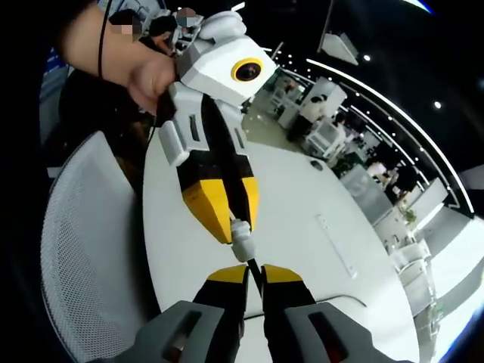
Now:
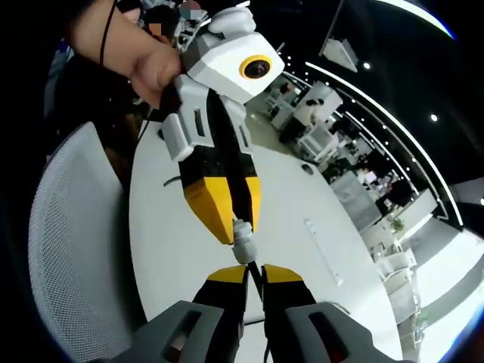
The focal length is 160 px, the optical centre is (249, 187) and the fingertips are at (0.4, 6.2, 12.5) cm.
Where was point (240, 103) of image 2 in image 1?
[235, 106]
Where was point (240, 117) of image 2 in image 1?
[235, 120]
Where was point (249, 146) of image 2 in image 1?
[245, 147]
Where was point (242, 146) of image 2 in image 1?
[237, 147]
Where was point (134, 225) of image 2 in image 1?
[149, 228]
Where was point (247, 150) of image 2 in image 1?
[243, 151]
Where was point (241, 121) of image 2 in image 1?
[236, 123]
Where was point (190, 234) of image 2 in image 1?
[198, 234]
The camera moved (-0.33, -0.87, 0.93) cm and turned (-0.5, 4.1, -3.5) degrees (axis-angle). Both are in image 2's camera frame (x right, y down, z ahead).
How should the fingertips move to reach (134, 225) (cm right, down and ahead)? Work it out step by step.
Match in image 1: (149, 228)
Lens distortion: too large to triangulate
Depth by eye ~ 25.1 cm
Right of the camera ~ -22.7 cm
Down from the camera ~ 7.5 cm
From the fingertips = (right, down, depth) - fingertips = (-22.7, 7.5, 25.1) - (0.4, 6.2, 12.5) = (-23.1, 1.3, 12.6) cm
If I closed now, would that point be between the fingertips? no
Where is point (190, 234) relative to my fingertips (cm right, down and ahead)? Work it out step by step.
Match in image 1: (198, 234)
Lens distortion: small
Without the rotation = (198, 234) rotated by (0.5, -4.1, 3.5) degrees = (182, 230)
Shift in x = 182 - 190 = -8 px, too small to triangulate
Depth by eye ~ 31.6 cm
Right of the camera ~ -12.7 cm
Down from the camera ~ 10.1 cm
From the fingertips = (right, down, depth) - fingertips = (-12.7, 10.1, 31.6) - (0.4, 6.2, 12.5) = (-13.1, 3.9, 19.1) cm
If I closed now, would that point be between the fingertips? no
